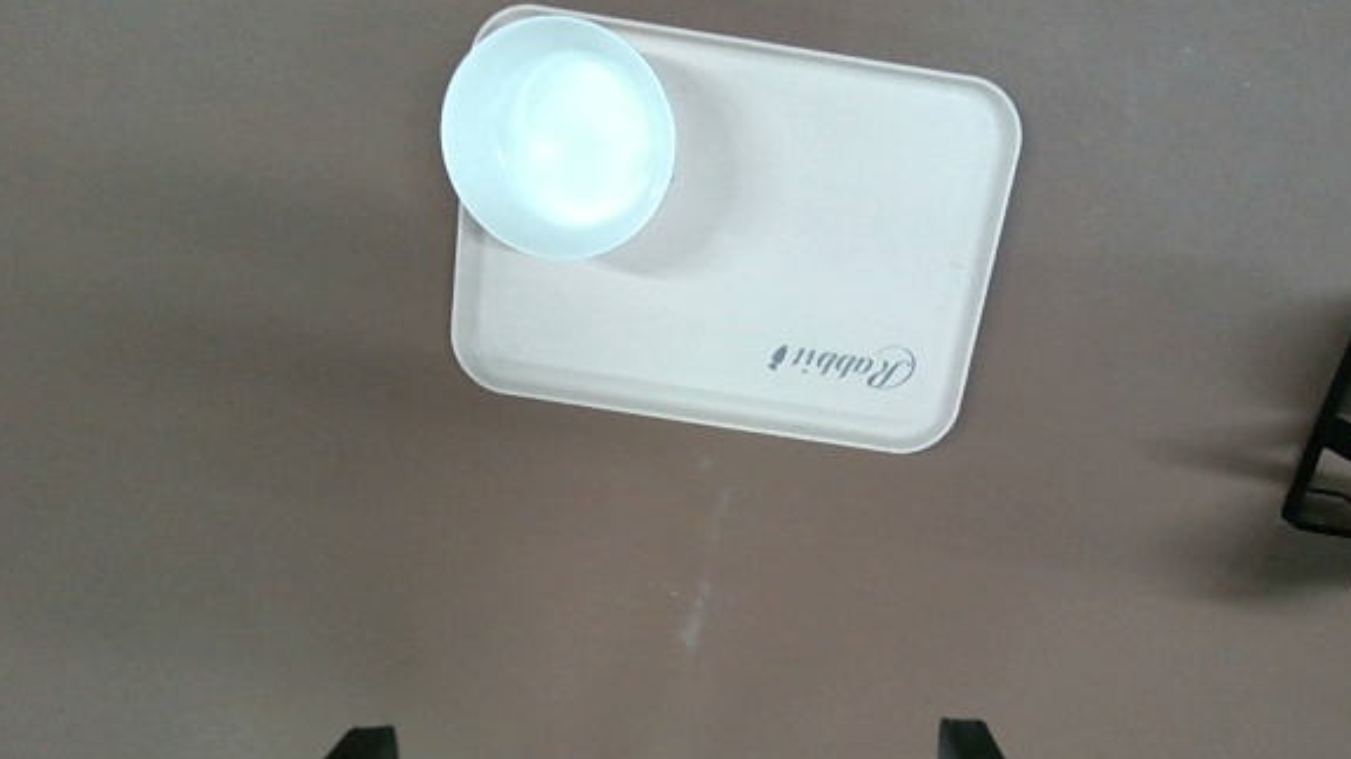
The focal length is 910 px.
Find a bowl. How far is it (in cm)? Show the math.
Location: (560, 132)
Endpoints: (558, 17), (558, 257)
Size in the image = 257 - 17 = 240 px
Real size: about 12.1 cm
Depth = focal length * real size / size in the image = 910 * 12.1 / 240 = 45.9 cm
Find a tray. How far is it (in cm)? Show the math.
Location: (804, 280)
Endpoints: (695, 422), (757, 44)
Size in the image = sqrt((757 - 695)^2 + (422 - 44)^2) = 383 px
Real size: about 22.0 cm
Depth = focal length * real size / size in the image = 910 * 22.0 / 383 = 52.3 cm
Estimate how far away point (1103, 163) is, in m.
0.512
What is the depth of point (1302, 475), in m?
0.560
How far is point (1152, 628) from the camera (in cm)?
59.7
